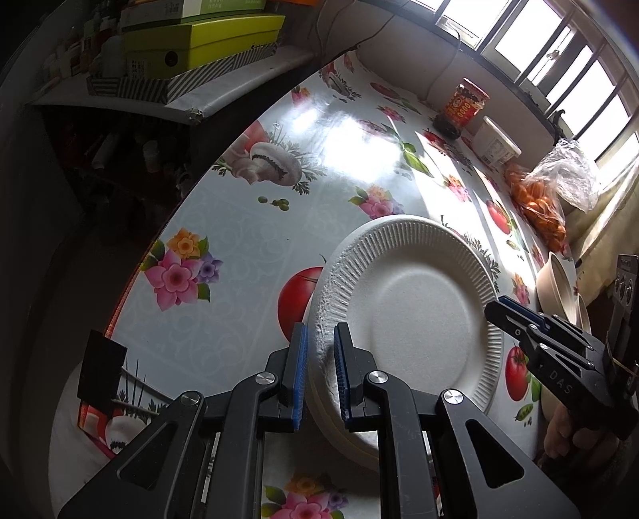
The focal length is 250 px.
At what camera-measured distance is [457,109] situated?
344 mm

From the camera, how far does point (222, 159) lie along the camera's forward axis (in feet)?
0.59

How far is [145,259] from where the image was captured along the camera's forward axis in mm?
134

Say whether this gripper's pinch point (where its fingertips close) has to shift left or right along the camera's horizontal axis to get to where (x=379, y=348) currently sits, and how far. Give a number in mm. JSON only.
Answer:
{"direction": "right", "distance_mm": 38}

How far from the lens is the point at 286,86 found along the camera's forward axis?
42.1cm

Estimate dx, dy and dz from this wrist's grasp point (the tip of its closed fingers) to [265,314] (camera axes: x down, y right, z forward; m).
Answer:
(-0.005, -0.033, 0.021)

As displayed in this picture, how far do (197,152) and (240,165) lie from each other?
18.5 cm

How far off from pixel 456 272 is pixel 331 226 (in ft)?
0.36

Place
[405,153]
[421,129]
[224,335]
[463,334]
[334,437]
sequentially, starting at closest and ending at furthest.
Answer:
[334,437], [224,335], [463,334], [405,153], [421,129]

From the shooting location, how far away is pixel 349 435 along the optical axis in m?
0.10

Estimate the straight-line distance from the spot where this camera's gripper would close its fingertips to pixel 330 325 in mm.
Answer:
8

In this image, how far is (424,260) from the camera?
17.7 centimetres

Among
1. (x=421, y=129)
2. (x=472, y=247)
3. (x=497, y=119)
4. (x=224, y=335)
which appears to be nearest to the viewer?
(x=224, y=335)

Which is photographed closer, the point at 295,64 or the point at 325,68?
the point at 325,68

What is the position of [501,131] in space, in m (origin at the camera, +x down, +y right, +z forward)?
(-0.299, 0.400, 0.361)

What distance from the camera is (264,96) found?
1.206ft

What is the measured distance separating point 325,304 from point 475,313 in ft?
0.44

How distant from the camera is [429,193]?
267 mm

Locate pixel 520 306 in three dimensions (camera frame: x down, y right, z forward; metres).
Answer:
(0.034, 0.177, 0.159)

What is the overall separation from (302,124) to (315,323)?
0.760 ft

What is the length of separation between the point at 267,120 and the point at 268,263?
0.516ft

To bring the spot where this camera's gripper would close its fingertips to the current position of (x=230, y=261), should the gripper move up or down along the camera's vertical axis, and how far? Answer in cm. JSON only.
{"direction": "up", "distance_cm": 3.9}

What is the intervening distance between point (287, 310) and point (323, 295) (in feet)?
0.11

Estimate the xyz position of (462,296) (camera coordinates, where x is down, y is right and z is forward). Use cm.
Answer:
(2.3, 11.8, 17.5)

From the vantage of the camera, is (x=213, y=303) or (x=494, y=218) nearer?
(x=213, y=303)

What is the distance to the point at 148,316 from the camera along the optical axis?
125 mm

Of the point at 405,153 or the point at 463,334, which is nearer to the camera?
the point at 463,334
